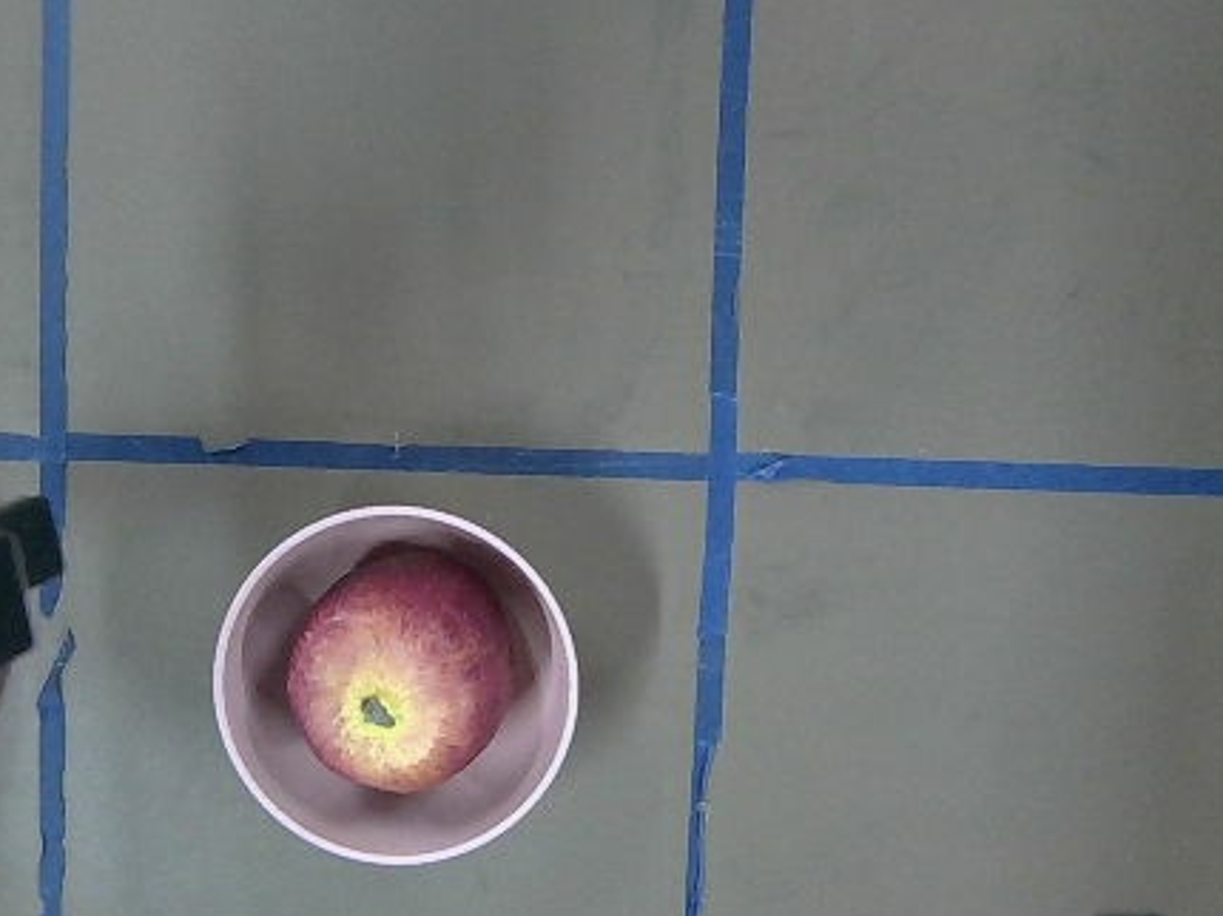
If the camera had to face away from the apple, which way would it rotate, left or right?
right
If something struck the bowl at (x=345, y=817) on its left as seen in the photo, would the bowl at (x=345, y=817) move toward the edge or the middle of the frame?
the middle
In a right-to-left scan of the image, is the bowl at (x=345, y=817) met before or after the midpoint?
after
